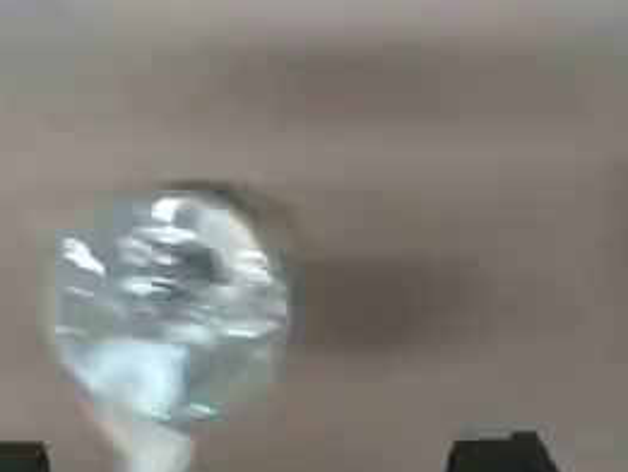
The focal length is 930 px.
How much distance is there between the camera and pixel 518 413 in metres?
0.358

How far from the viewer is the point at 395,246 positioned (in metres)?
0.339

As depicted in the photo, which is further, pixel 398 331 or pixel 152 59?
pixel 398 331

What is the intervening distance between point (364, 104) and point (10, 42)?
0.410 feet

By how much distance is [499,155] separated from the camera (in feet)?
1.076

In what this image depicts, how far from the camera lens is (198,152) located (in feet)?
1.082

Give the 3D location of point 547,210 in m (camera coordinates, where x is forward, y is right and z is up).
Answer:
(0.334, 0.083, 0.010)

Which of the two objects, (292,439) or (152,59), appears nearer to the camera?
(152,59)

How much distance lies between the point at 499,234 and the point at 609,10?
3.42 inches

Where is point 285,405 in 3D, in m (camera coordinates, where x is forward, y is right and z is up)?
(0.359, -0.011, -0.064)

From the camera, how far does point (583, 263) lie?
340mm

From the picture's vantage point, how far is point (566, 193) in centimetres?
33.2

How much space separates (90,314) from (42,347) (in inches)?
2.30

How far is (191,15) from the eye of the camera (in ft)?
1.033

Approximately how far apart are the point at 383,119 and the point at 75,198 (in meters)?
0.114

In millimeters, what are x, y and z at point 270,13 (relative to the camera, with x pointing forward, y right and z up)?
(314, -15, 77)

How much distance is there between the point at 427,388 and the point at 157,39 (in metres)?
0.162

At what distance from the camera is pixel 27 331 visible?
1.155 feet

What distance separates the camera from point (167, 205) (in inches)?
12.97

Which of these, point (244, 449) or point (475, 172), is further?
point (244, 449)

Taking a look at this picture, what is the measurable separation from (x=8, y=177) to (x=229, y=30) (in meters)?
0.096
